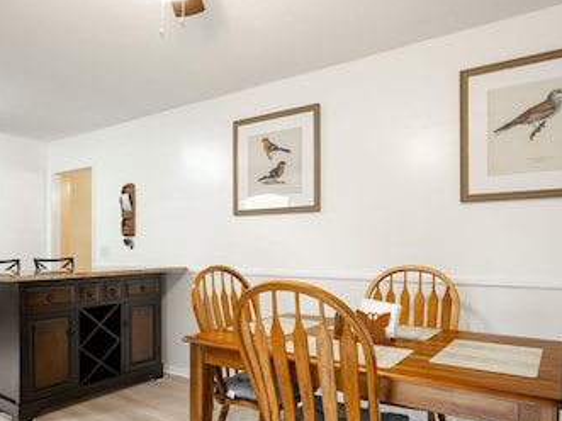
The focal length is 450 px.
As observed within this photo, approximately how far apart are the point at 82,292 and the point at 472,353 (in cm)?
249

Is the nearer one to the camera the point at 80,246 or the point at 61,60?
the point at 61,60

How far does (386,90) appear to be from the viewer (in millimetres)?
2979

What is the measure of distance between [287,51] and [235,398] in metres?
2.11

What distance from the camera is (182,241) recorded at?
12.6 feet

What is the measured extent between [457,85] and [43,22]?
2346 mm

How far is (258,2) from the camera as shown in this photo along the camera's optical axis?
2.35m

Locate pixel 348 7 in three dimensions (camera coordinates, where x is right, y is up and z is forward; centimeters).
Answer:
(33, 103, 244)

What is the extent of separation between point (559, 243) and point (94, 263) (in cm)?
405

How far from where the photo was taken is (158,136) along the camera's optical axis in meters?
4.08

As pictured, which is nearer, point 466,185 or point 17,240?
point 466,185

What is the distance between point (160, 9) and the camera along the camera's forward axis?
2.35 m

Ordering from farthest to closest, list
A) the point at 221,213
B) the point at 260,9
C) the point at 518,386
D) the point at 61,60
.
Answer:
the point at 221,213 > the point at 61,60 > the point at 260,9 > the point at 518,386

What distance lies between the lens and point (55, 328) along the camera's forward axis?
2.79m

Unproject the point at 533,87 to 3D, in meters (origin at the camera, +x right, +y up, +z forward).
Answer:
(1.30, 0.63, 2.54)

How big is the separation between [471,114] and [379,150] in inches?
21.5

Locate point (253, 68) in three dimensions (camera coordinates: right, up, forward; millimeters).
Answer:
(-208, 968, 3187)

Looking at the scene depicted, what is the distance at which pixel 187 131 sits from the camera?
3.88 metres

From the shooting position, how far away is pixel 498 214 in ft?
8.47

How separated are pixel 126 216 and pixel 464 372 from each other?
3.53 m

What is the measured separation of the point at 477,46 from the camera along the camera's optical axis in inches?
107

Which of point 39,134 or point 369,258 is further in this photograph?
point 39,134

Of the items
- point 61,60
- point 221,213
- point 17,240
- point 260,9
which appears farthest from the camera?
point 17,240
